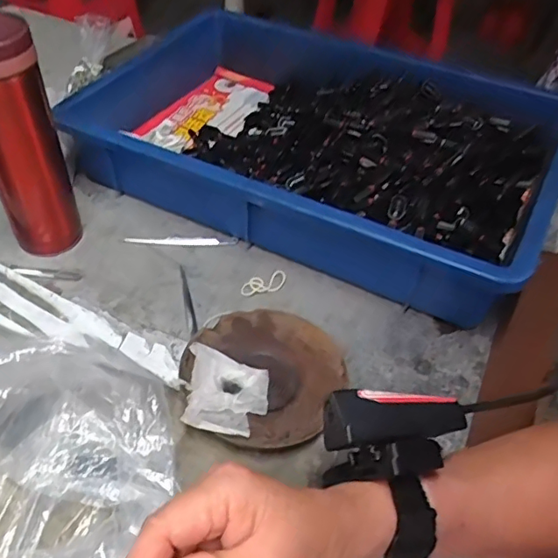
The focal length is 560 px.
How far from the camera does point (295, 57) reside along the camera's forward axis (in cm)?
66.0

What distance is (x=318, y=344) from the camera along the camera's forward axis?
42.8 cm

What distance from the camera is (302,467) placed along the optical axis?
1.205 ft

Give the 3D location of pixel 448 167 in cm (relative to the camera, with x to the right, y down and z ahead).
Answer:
(14.7, -9.6, 50.5)

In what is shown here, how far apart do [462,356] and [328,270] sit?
128 millimetres

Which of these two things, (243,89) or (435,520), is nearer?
(435,520)

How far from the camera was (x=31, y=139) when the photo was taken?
43.3 cm

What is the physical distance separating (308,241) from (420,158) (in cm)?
13.2

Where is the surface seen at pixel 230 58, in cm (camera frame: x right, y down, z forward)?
(-6.1, -27.4, 71.0)

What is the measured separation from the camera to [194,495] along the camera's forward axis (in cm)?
24.4

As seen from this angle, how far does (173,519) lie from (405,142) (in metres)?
0.393

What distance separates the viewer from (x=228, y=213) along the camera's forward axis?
1.600 ft

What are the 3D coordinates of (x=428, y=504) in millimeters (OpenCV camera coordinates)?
(76, 114, 285)

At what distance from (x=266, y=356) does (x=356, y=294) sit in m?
0.105

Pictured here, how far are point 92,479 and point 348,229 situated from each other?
0.816 ft

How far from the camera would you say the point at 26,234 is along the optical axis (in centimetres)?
48.1

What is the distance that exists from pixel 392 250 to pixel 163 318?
18.8 cm

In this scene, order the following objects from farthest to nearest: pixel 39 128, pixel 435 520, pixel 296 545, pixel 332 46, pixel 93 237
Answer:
pixel 332 46
pixel 93 237
pixel 39 128
pixel 435 520
pixel 296 545

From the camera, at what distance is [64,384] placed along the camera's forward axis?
13.72 inches

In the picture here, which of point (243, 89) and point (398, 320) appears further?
point (243, 89)

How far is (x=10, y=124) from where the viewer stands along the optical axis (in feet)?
1.359

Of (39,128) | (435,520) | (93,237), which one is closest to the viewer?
(435,520)
